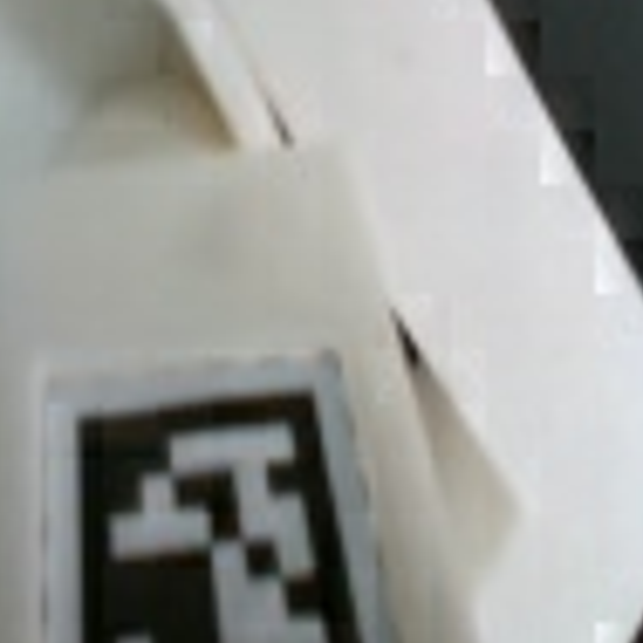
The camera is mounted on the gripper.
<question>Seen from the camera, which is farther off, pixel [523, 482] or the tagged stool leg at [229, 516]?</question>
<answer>Pixel [523, 482].</answer>
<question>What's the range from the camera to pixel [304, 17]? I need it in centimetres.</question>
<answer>About 11.4 centimetres.</answer>
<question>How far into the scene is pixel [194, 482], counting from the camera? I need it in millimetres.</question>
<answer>About 79 millimetres.</answer>
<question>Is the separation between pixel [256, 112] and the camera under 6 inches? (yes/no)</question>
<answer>Yes.</answer>
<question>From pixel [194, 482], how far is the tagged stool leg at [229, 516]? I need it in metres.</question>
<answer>About 0.003 metres.</answer>
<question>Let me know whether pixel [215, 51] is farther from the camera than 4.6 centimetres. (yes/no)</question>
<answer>Yes.</answer>
